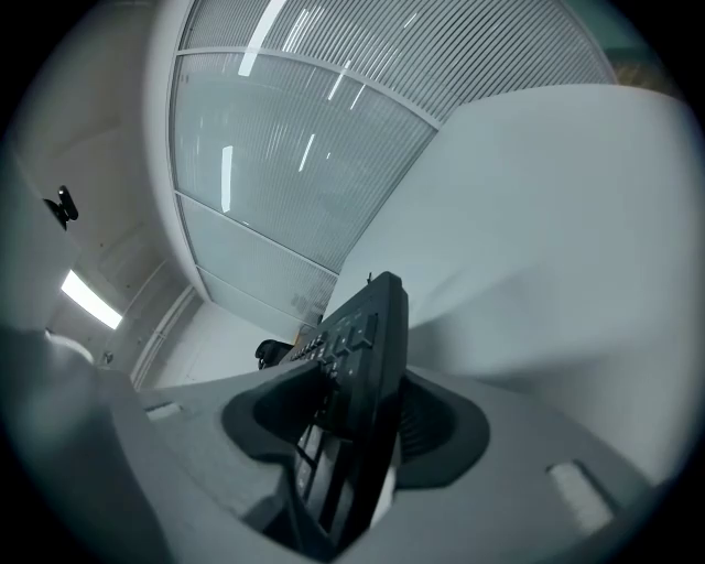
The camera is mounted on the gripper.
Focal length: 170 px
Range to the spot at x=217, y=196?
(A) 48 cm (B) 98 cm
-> (B) 98 cm
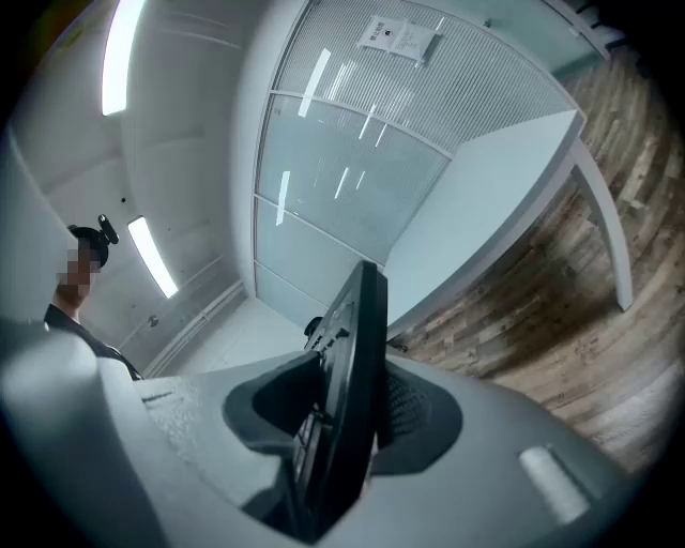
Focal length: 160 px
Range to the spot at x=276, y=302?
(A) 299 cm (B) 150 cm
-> (A) 299 cm
